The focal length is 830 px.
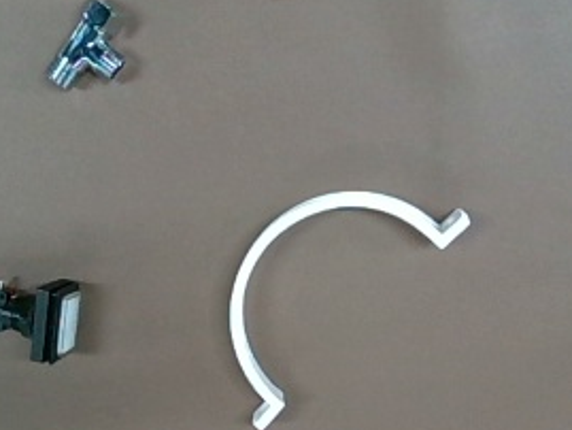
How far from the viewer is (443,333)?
55.7cm

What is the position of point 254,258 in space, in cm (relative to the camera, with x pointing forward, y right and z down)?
(53.4, -2.1, 2.9)

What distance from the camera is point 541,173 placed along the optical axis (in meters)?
0.542

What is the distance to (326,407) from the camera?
564mm

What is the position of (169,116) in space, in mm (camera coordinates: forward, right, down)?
(540, -76, -63)

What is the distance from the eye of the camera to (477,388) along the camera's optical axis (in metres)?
0.562

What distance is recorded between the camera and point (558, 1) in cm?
52.8

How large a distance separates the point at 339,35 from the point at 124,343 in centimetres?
24.9

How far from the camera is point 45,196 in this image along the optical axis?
547 millimetres

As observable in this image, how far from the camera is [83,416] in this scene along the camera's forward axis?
566 mm

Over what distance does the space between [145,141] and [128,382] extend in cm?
16.4

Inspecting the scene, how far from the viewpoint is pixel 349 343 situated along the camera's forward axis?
0.559 m

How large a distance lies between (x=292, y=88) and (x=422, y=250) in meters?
0.136

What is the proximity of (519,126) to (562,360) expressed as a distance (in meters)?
0.163

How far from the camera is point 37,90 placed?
538 mm

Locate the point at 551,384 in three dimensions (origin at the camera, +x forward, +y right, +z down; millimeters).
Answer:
(561, 184, 117)

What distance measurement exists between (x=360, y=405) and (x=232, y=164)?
0.612 ft

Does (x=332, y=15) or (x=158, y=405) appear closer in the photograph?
(x=332, y=15)

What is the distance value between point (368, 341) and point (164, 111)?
0.671 feet
